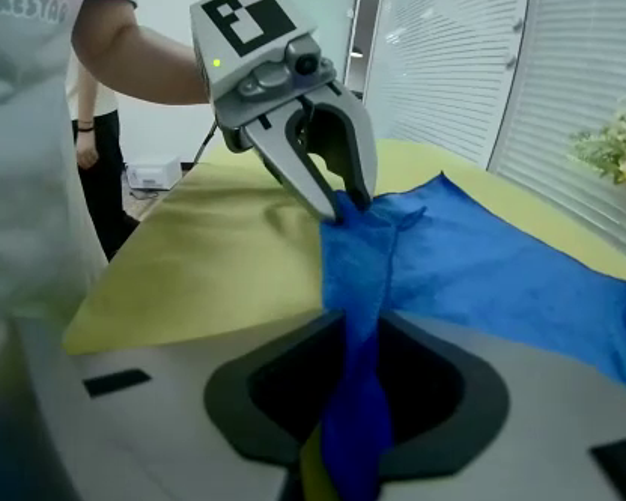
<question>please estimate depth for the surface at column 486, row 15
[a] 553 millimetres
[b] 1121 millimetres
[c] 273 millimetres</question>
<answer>[c]</answer>
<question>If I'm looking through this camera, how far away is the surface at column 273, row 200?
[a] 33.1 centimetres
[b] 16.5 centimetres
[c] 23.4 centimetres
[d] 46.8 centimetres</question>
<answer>[c]</answer>
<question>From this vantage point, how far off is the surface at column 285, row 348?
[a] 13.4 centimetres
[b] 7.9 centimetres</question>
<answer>[b]</answer>
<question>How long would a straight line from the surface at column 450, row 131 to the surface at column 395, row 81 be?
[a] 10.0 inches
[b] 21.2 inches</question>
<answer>[b]</answer>
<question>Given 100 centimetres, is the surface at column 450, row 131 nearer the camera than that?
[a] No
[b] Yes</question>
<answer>[b]</answer>
